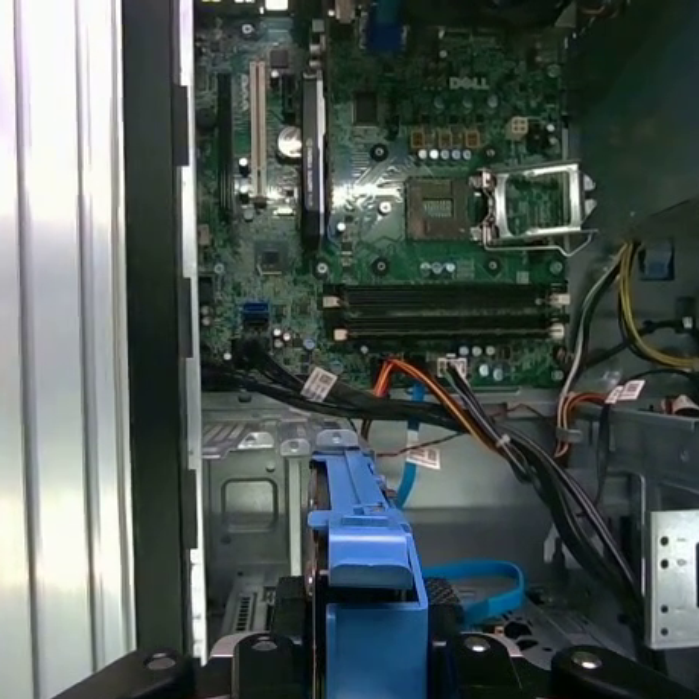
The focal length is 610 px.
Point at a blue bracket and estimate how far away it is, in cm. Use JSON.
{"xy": [376, 628], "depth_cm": 12.7}
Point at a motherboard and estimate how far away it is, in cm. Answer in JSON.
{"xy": [383, 209], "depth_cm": 39.6}
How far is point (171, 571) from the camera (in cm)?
23.5
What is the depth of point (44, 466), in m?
0.402
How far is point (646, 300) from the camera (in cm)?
41.9
